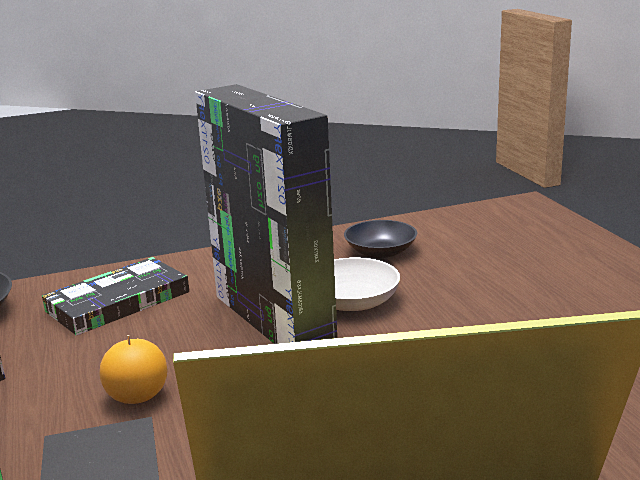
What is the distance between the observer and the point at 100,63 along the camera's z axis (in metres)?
5.03

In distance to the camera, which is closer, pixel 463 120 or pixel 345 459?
pixel 345 459

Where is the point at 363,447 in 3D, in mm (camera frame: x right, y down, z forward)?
(33, 155, 616)

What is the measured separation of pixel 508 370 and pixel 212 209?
0.51 metres

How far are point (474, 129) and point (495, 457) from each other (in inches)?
151.22

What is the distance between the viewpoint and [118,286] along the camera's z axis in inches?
41.09

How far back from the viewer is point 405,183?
3.61 meters

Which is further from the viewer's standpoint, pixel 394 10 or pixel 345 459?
pixel 394 10

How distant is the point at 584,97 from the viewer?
4.09m

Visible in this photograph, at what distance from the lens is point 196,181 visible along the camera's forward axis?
3.77 m

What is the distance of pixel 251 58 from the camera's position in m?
4.66

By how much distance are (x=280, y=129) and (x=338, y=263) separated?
0.31m

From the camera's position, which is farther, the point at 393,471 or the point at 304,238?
the point at 304,238

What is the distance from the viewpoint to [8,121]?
501.1 centimetres

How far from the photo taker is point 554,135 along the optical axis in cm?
339.3

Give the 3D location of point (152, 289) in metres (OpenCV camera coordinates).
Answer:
(-0.210, 0.062, 1.034)

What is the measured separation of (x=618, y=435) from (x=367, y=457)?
0.27 metres

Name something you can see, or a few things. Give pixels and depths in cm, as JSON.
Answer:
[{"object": "box", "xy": [114, 295], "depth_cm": 102.0}]
